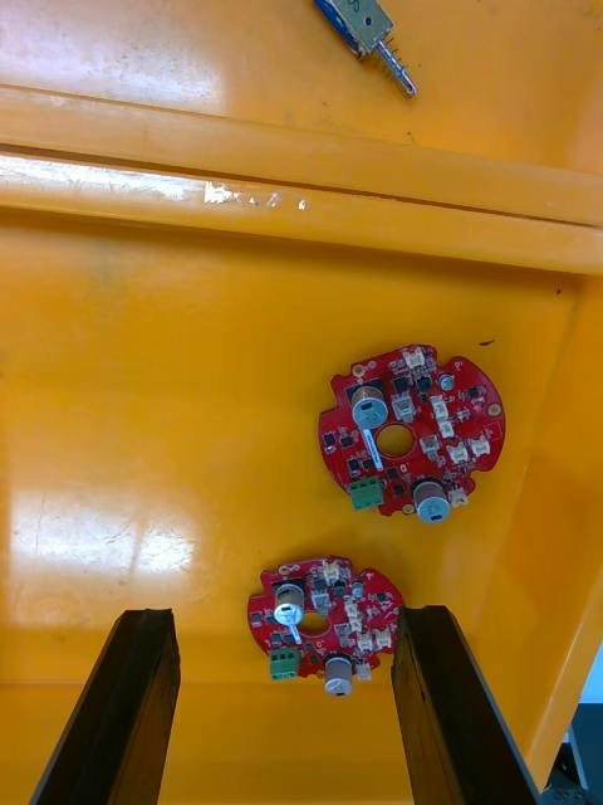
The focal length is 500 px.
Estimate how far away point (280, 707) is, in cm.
30.3
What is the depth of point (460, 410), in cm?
24.0
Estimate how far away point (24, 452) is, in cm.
24.2
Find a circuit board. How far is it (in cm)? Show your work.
Location: (455, 420)
Endpoints: (321, 442), (503, 415)
Size in pixels = sqrt((503 - 321)**2 + (442 - 415)**2) = 184 px
Real size ~ 9.0 cm
Depth = focal length * real size / size in pixels = 500 * 9.0 / 184 = 24.5 cm
